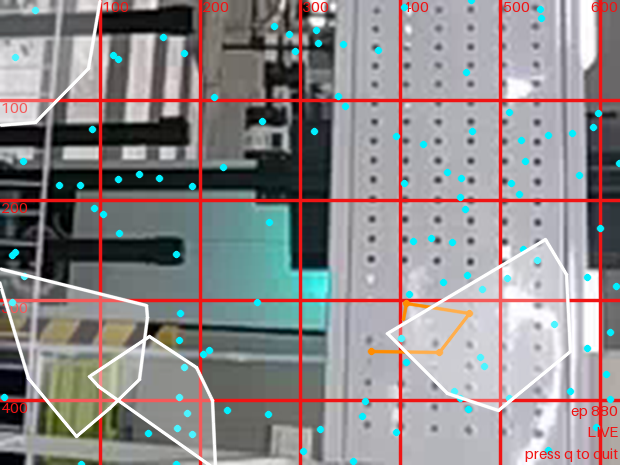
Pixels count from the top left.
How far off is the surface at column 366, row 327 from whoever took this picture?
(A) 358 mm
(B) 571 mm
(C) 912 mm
B
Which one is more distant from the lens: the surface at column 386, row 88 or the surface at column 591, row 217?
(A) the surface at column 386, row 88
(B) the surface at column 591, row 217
B
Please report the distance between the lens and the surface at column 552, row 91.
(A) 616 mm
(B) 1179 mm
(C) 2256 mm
A
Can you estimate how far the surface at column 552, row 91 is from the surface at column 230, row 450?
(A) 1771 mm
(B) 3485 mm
A
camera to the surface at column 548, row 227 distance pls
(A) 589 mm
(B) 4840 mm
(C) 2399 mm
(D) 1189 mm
A
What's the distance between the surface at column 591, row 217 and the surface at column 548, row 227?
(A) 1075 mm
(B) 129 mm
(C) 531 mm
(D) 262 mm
A
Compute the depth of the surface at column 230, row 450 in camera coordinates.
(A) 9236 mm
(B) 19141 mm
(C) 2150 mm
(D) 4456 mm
C
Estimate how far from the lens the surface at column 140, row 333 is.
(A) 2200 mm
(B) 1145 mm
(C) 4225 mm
A
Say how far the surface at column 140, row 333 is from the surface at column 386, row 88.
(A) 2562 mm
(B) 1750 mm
B
